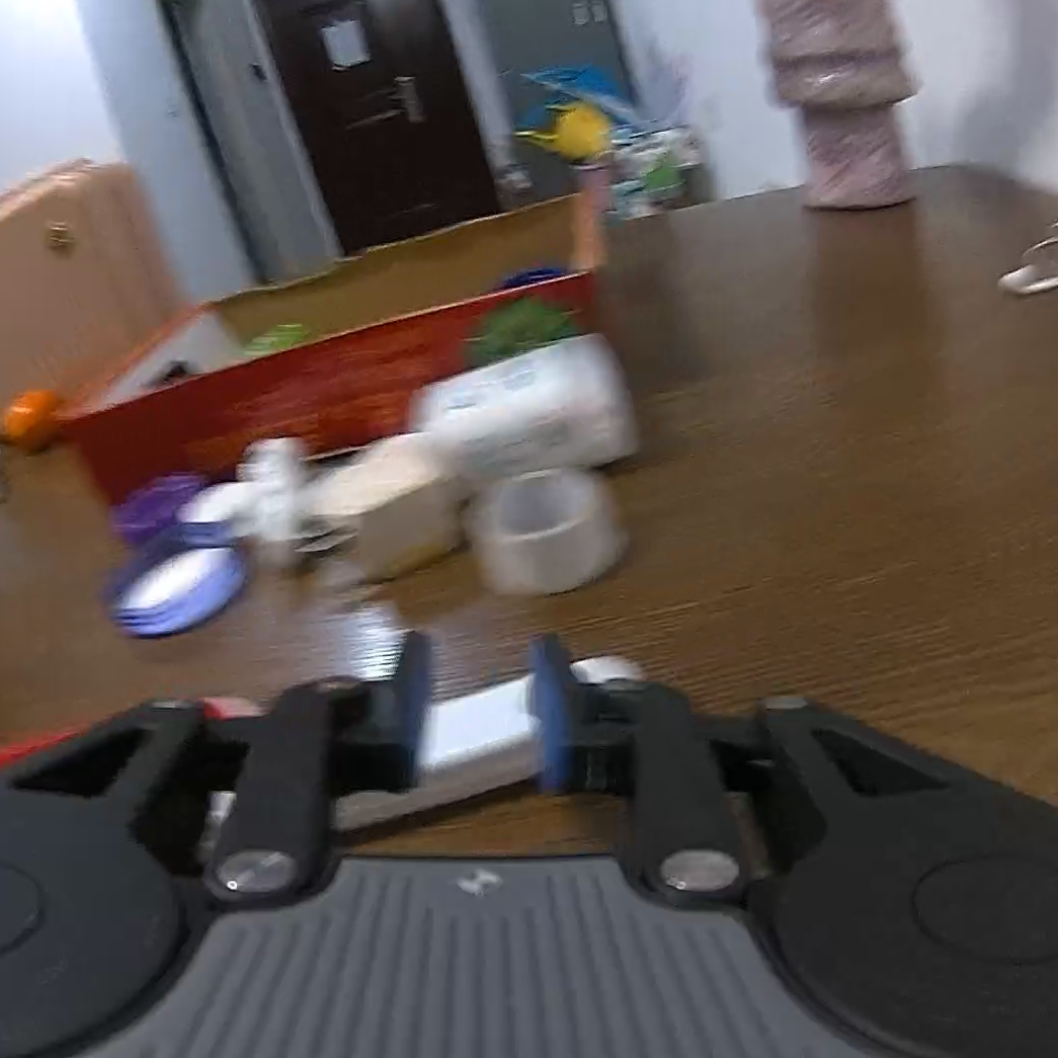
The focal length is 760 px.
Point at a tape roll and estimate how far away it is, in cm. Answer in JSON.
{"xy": [544, 535], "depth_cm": 24.7}
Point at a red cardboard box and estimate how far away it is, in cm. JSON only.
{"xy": [404, 347], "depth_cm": 35.9}
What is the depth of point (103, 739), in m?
0.077
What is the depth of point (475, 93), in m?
4.305
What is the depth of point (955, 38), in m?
0.581
